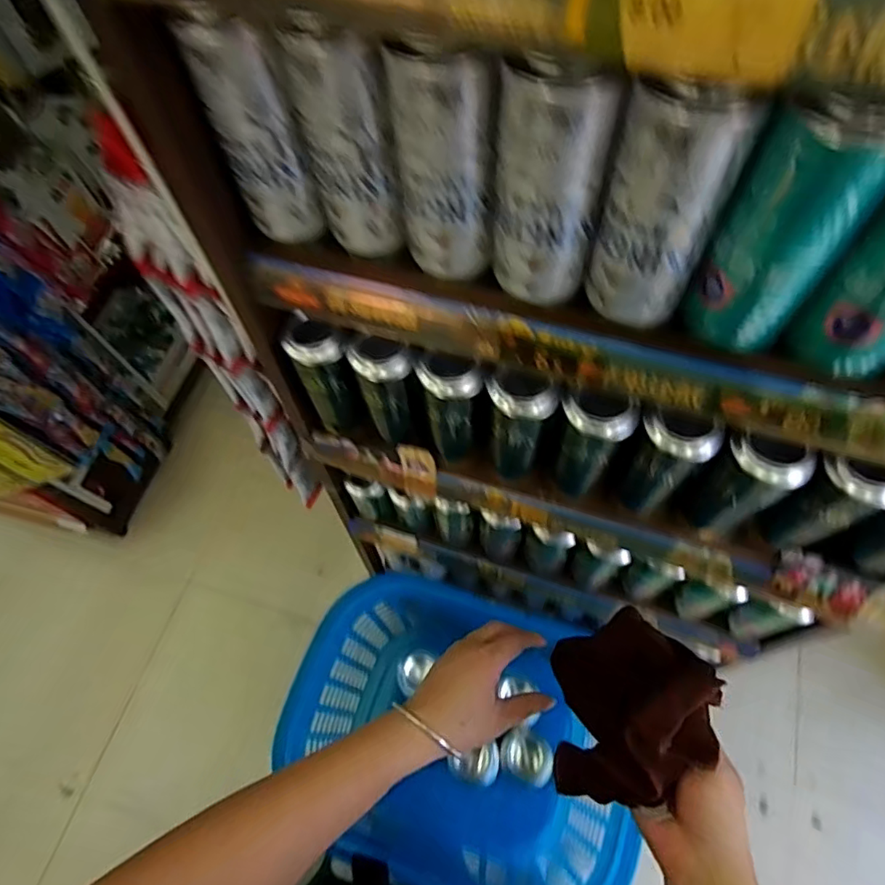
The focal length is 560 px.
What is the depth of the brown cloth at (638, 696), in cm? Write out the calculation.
Endpoints: (631, 607), (631, 809)
Real size ~ 15.6 cm
Apparent size = 809 - 607 = 202 px
Depth = focal length * real size / apparent size = 560 * 15.6 / 202 = 43.2 cm
